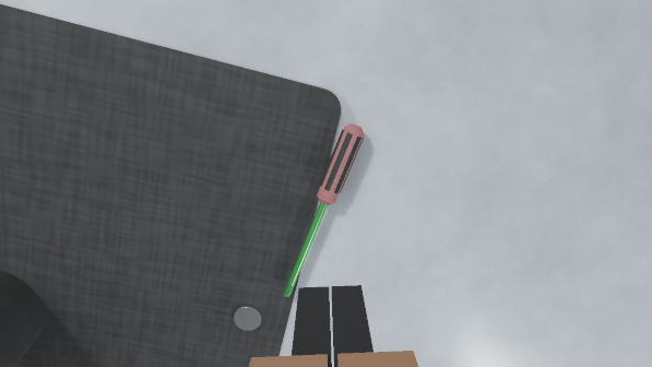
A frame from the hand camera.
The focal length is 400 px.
[request] I want to point straight at the spot at (232, 47). In my camera view, up or down?
[reply] up
[request] To point my fingers straight at the coin @ (247, 318), up or down in my image?
[reply] down
[request] If you want to line up with the coin @ (247, 318), is it a left or a right move?
[reply] left
[request] Please say distance from gripper finger tip until the screwdriver @ (330, 189). [inches] Number only.
[reply] 3.9
[request] How much farther forward along the gripper's pointing direction is the coin @ (247, 318) than the fingertips? [inches] Number only.
[reply] 4.3
[request] Compute the lateral displacement of the spot at (232, 47) from the center of the fingertips. [inches] Number only. Count right as positive.
[reply] -2.2
